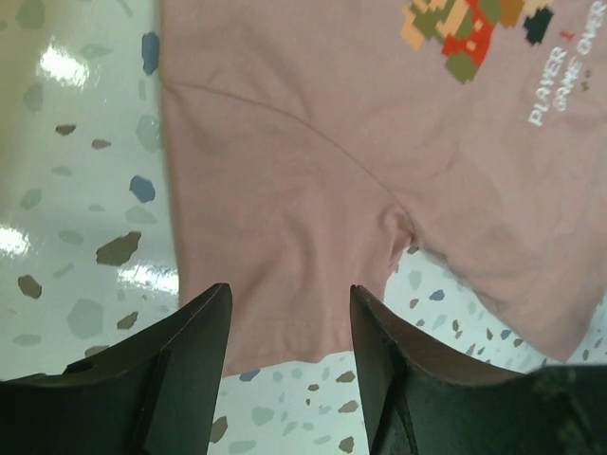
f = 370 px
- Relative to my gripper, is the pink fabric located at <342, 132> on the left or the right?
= right
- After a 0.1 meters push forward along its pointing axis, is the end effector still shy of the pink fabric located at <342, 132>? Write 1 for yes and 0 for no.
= 1
